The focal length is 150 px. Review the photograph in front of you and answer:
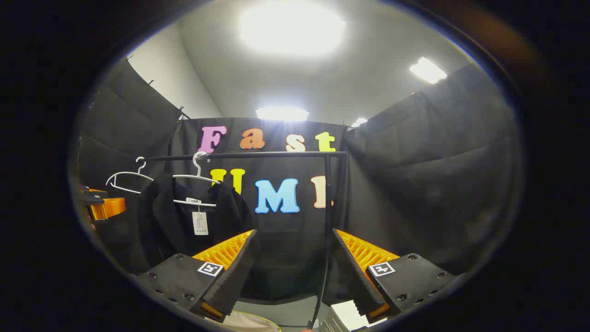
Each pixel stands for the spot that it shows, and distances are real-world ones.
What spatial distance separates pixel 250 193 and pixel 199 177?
2.269ft

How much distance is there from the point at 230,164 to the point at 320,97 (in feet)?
7.767

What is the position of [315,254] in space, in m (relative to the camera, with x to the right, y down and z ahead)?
(0.149, 0.763, 0.978)

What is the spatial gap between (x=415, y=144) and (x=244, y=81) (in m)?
2.741

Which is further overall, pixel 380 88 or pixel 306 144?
pixel 380 88

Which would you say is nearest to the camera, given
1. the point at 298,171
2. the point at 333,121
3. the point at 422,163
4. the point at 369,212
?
the point at 422,163

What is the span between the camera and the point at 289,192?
1120 mm

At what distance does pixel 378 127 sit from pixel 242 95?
2.640 meters

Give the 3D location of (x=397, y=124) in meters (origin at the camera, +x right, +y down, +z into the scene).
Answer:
(0.665, -0.334, 0.764)

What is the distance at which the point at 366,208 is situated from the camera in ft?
3.024

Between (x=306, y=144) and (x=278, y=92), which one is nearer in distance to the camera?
(x=306, y=144)

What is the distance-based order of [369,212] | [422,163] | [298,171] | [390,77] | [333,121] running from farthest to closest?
1. [333,121]
2. [390,77]
3. [298,171]
4. [369,212]
5. [422,163]

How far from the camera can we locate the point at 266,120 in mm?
1389

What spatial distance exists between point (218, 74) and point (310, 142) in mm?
2265

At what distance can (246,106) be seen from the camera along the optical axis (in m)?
2.830

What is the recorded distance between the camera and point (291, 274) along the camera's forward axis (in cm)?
89.6

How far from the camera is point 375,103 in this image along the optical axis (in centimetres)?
250.8

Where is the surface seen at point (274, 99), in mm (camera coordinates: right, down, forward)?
(-440, -1611, 2660)

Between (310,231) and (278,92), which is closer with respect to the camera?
(310,231)

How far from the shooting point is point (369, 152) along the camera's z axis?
98.7 cm

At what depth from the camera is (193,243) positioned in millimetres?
346

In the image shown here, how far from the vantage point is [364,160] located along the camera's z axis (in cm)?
104.2

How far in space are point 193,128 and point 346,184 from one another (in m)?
1.606
